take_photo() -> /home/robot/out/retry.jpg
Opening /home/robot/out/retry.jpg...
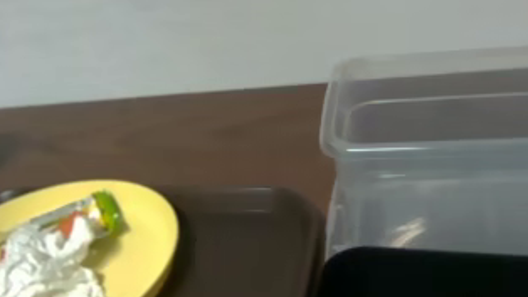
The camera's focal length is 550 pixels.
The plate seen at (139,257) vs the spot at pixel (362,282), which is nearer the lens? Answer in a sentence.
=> Of the plate seen at (139,257) and the spot at pixel (362,282), the one in front from the camera's view is the spot at pixel (362,282).
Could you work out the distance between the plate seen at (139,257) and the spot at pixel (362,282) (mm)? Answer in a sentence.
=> The plate seen at (139,257) and the spot at pixel (362,282) sit about 160mm from each other.
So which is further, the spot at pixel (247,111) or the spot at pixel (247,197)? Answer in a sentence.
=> Between the spot at pixel (247,197) and the spot at pixel (247,111), the one that lies farther from the camera is the spot at pixel (247,111).
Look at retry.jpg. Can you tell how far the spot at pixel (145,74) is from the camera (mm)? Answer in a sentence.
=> From the lens, the spot at pixel (145,74) is about 642mm away.
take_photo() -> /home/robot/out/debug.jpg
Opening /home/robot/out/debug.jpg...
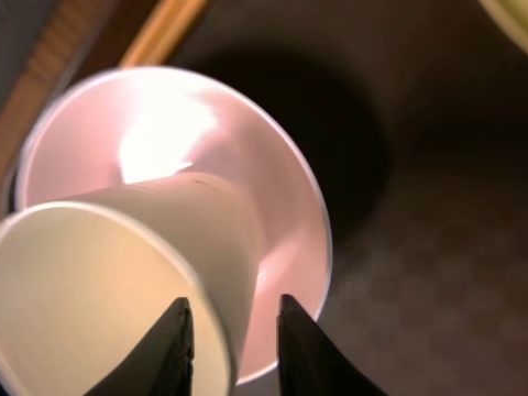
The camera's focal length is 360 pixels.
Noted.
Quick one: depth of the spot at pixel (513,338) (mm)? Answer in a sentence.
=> Measured from the camera, the spot at pixel (513,338) is 160mm away.
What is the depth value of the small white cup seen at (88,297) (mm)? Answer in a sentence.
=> The camera sees the small white cup seen at (88,297) at a depth of 118mm.
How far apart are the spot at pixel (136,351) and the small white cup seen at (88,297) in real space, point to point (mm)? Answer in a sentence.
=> Going straight from the spot at pixel (136,351) to the small white cup seen at (88,297) covers 64mm.
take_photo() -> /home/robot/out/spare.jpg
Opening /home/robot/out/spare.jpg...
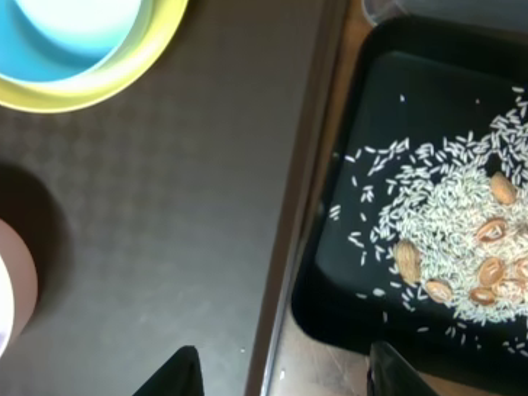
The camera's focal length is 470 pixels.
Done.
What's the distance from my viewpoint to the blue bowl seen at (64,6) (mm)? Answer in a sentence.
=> The picture puts the blue bowl seen at (64,6) at a depth of 303mm.
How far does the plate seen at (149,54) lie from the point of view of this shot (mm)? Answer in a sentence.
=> Seen from the camera, the plate seen at (149,54) lies at a depth of 295mm.
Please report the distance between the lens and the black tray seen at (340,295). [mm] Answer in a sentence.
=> The z-distance from the camera to the black tray seen at (340,295) is 304mm.
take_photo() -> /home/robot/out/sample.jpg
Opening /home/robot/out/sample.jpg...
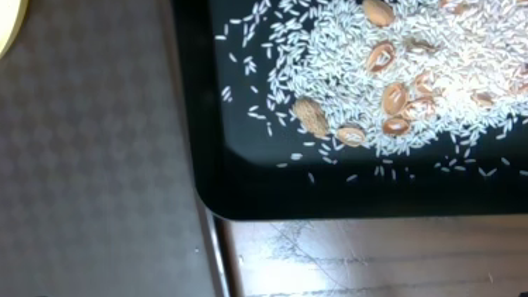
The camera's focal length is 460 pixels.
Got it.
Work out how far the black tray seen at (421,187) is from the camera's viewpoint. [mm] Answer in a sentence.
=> The black tray seen at (421,187) lies at roughly 284mm from the camera.
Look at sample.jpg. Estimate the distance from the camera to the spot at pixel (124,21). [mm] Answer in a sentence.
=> The spot at pixel (124,21) lies at roughly 293mm from the camera.
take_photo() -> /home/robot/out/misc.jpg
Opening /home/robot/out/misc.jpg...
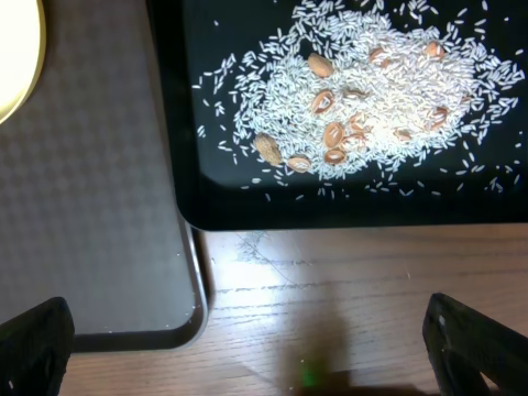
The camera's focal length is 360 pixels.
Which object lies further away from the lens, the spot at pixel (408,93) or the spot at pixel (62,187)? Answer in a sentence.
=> Of the pair the spot at pixel (408,93) and the spot at pixel (62,187), the one farther out is the spot at pixel (62,187).
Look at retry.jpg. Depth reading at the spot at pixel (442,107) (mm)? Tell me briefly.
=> The spot at pixel (442,107) sits 383mm from the camera.
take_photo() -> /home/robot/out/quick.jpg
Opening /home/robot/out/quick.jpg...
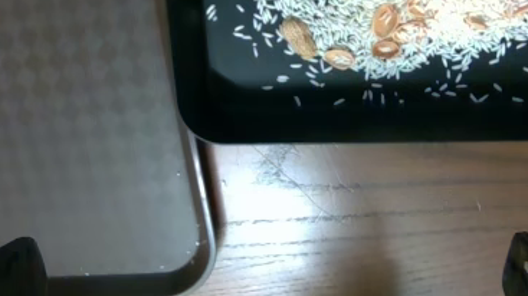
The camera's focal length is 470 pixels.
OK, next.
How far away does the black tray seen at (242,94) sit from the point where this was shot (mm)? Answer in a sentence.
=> Measured from the camera, the black tray seen at (242,94) is 296mm away.
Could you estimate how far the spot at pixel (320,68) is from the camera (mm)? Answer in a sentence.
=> Looking through the camera, the spot at pixel (320,68) is about 283mm away.
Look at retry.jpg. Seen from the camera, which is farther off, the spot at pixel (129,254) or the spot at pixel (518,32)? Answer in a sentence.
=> Of the spot at pixel (129,254) and the spot at pixel (518,32), the camera is farther from the spot at pixel (518,32).
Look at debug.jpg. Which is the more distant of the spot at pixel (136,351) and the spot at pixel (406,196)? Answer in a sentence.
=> When the spot at pixel (136,351) and the spot at pixel (406,196) are compared by camera distance, the farther is the spot at pixel (406,196).
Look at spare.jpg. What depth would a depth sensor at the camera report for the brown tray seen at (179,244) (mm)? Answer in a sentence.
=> Measured from the camera, the brown tray seen at (179,244) is 312mm away.
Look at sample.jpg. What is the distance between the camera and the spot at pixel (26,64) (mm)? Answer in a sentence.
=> Seen from the camera, the spot at pixel (26,64) lies at a depth of 310mm.
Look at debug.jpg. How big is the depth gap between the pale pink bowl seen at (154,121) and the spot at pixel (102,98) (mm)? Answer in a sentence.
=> With the spot at pixel (102,98) set to zero depth, the pale pink bowl seen at (154,121) sits at 23mm.
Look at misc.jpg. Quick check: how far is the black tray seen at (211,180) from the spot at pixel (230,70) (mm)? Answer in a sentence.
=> The actual distance between the black tray seen at (211,180) and the spot at pixel (230,70) is close to 88mm.
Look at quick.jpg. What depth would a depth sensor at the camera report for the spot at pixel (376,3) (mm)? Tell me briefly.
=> The depth of the spot at pixel (376,3) is 263mm.
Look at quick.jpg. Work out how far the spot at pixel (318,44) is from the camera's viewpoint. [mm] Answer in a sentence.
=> Relative to the camera, the spot at pixel (318,44) sits at a depth of 278mm.
